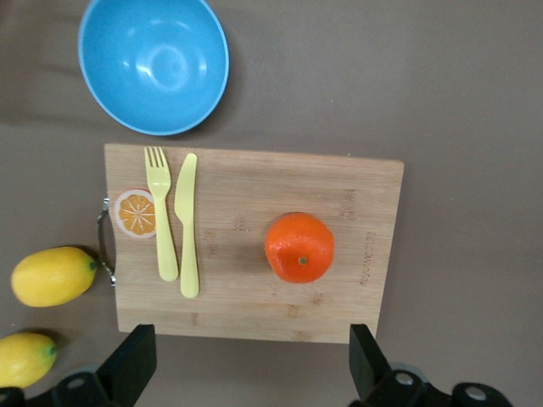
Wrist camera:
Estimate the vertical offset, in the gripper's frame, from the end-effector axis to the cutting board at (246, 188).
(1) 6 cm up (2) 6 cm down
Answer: (1) 6 cm up
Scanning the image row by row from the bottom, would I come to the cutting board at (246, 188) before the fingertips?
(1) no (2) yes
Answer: (1) no
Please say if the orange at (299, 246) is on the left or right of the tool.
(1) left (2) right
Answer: (2) right
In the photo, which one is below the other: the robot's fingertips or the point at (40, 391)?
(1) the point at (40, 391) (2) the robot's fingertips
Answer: (1) the point at (40, 391)
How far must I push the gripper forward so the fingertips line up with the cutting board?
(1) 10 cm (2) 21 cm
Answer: (2) 21 cm
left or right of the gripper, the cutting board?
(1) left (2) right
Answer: (1) left
